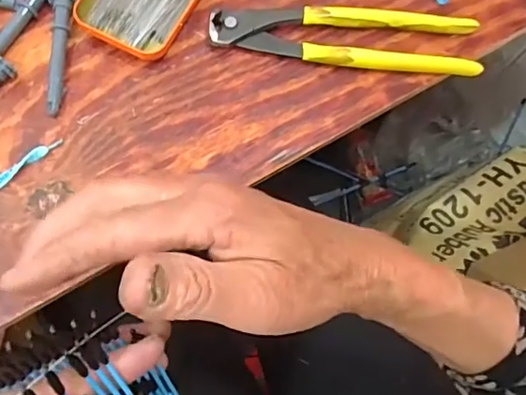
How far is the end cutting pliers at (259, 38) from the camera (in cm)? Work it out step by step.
Opposite edges: (208, 37), (482, 64)
Real span parallel to the image plane ~ 20.8 cm
Span in pixels = sqrt((482 - 208)**2 + (64 - 37)**2) = 275 px
Focal length ~ 530 px
Depth = focal length * real span / span in pixels = 530 * 20.8 / 275 = 40.1 cm
